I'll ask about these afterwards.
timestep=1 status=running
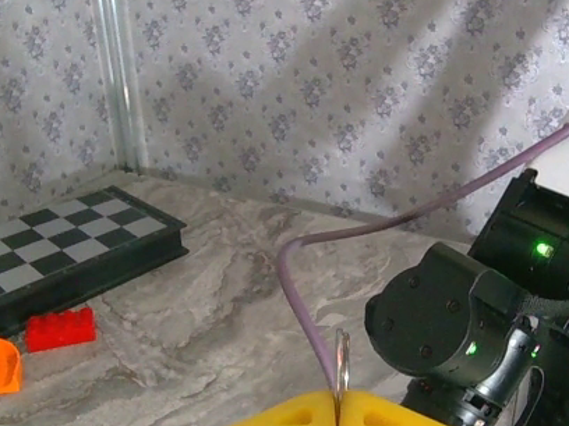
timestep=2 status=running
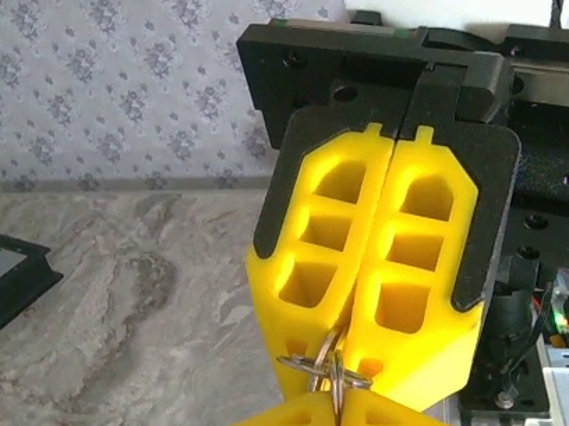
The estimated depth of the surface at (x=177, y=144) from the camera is 83.4 centimeters.
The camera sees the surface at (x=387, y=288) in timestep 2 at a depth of 11.0 centimeters.
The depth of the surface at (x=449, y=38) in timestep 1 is 72.6 centimeters.
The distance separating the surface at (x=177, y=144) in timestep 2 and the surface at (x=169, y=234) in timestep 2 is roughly 19.2 centimeters.
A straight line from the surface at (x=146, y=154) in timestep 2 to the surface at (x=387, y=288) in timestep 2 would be 78.9 centimeters long.
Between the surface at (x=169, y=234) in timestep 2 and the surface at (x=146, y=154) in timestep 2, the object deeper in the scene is the surface at (x=146, y=154) in timestep 2.
